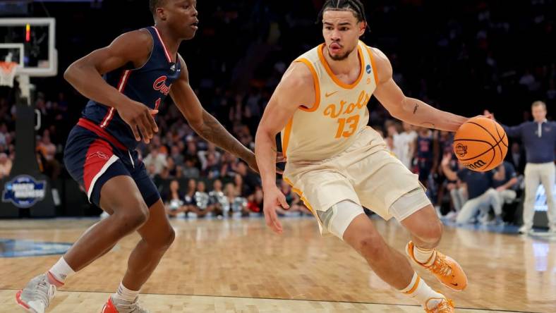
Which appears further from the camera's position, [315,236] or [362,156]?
[315,236]

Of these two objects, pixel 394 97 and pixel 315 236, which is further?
pixel 315 236

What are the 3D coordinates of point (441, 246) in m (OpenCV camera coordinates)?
(2.10, 1.16, 8.90)

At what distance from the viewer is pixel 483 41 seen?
65.6 ft

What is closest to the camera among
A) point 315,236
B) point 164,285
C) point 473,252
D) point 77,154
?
point 77,154

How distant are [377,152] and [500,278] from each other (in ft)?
8.00

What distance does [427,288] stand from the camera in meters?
3.99

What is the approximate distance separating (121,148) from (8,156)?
42.5ft

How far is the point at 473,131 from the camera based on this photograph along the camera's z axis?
4449 millimetres

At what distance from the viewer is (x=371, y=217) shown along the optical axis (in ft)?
49.2

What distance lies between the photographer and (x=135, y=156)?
432cm

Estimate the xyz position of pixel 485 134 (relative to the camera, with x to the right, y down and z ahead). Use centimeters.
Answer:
(133, -14, 443)

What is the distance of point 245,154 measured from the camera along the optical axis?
462cm

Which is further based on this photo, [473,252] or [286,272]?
[473,252]

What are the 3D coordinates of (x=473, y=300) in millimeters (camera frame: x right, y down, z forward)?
(1407, 1037, 4977)

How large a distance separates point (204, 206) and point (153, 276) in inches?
365

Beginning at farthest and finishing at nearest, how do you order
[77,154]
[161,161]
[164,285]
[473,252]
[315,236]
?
[161,161] > [315,236] > [473,252] > [164,285] > [77,154]

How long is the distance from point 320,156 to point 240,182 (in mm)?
11246

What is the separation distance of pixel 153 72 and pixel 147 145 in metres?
12.8

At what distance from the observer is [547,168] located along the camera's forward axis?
1053 cm

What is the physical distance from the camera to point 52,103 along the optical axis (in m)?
19.1

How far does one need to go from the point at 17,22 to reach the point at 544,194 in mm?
10288

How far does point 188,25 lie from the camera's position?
166 inches
